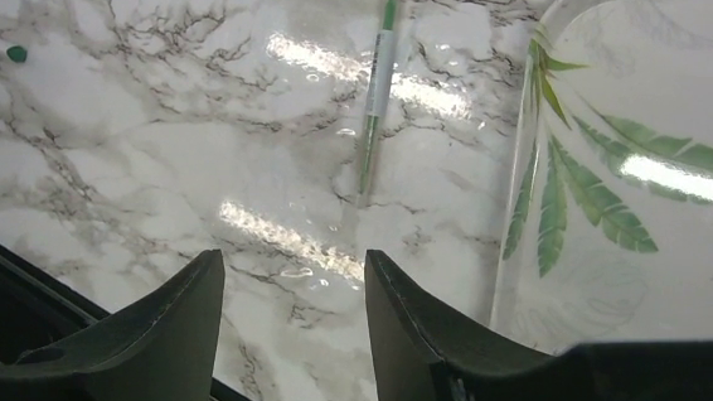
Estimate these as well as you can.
Before grasping the green-striped pen @ 378,69, does the gripper need to go left? Answer yes or no.
Answer: no
How much does the wrist need to advance for the fingertips to be even with the green-striped pen @ 378,69, in metres? Roughly is fine. Reply in plain English.
Answer: 0.16 meters in the pointing direction.
